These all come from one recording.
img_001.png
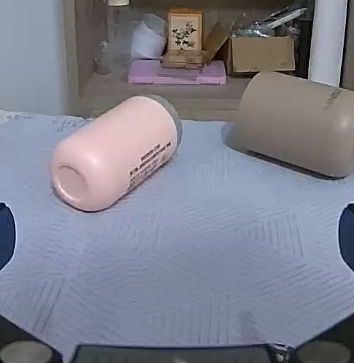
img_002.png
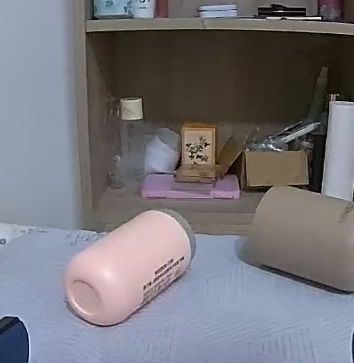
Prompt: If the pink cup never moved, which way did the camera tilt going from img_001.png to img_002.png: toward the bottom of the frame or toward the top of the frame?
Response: Toward the top of the frame.

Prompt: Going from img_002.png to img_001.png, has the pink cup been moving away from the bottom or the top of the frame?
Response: The bottom.

